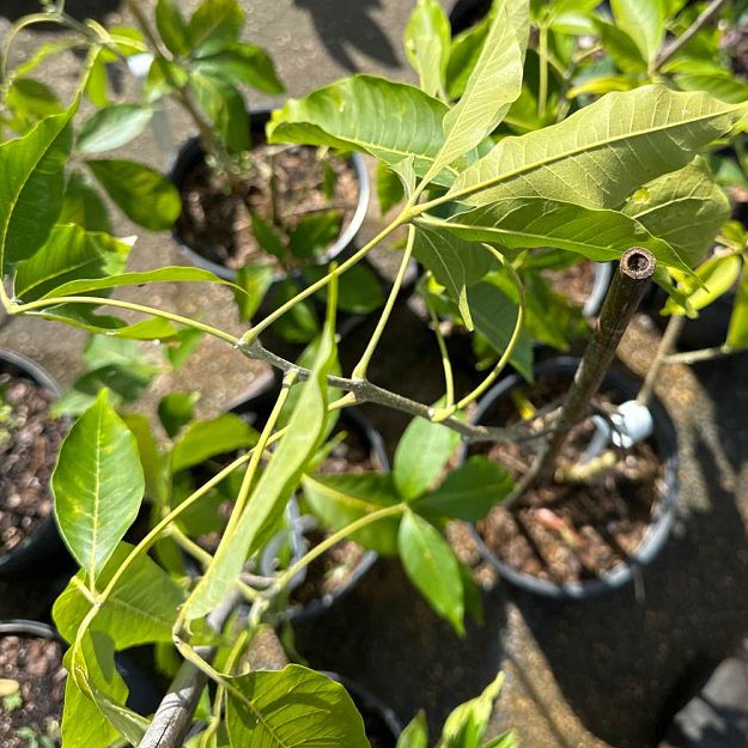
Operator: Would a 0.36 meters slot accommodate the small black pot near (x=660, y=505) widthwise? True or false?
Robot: true
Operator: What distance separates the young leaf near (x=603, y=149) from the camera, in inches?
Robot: ~20.6 inches
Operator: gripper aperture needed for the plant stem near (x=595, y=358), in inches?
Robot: ~0.5 inches
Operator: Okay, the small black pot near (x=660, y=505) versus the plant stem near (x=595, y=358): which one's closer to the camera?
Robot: the plant stem
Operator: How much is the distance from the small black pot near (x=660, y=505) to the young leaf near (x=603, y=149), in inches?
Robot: ~25.7 inches
